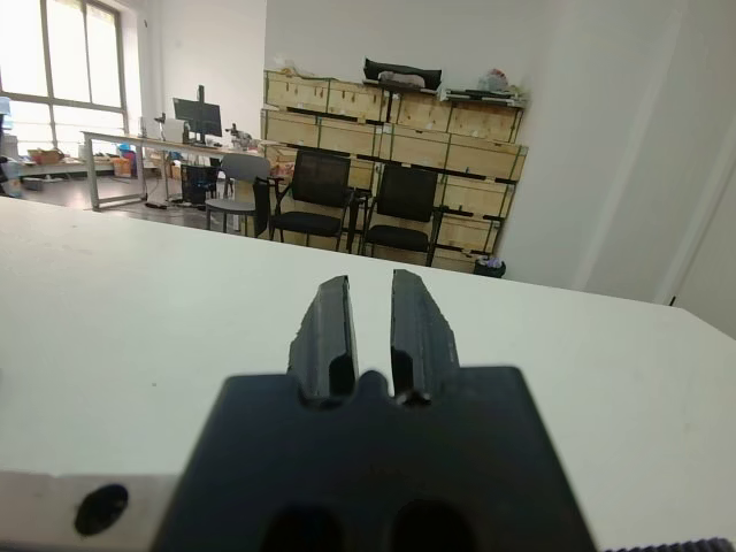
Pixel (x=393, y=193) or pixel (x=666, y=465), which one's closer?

pixel (x=666, y=465)

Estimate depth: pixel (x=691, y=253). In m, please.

2.25 m

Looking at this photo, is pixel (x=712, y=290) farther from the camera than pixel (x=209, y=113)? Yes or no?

no

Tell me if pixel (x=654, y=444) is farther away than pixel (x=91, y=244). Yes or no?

no

